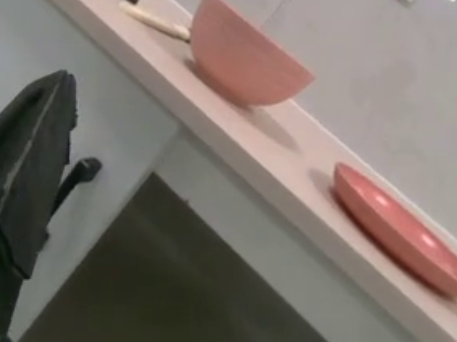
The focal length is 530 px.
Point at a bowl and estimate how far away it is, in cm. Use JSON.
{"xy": [247, 66], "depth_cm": 49.9}
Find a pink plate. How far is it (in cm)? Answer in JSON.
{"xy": [380, 215], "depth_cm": 42.1}
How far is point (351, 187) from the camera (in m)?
0.45
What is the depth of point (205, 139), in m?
0.41
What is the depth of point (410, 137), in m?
0.92
